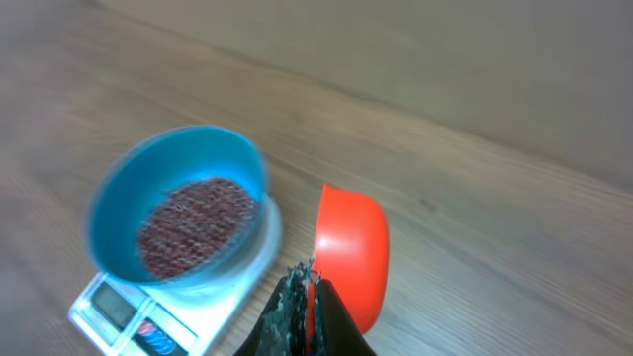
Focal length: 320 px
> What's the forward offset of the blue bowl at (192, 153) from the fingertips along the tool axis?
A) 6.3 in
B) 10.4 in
B
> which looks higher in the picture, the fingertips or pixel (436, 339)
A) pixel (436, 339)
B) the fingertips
B
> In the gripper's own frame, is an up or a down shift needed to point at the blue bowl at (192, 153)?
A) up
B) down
B
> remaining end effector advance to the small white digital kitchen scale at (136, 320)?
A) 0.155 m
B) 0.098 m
A
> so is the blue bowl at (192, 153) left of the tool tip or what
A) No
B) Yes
B
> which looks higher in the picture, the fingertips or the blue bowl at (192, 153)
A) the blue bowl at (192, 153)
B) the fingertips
A
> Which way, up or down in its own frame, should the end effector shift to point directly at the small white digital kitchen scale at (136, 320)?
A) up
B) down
B
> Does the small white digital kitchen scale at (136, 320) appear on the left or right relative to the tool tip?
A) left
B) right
A
